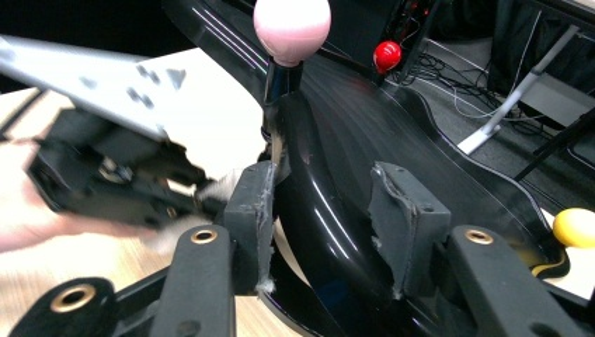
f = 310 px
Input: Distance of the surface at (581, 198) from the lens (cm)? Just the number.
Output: 140.0
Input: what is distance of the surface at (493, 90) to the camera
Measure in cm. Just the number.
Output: 183.5
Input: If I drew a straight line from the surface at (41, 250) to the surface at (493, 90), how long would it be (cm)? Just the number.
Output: 218.5
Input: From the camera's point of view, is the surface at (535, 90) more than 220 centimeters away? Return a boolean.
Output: false
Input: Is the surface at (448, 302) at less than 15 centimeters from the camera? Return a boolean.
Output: true
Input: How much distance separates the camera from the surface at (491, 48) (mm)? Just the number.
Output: 1750
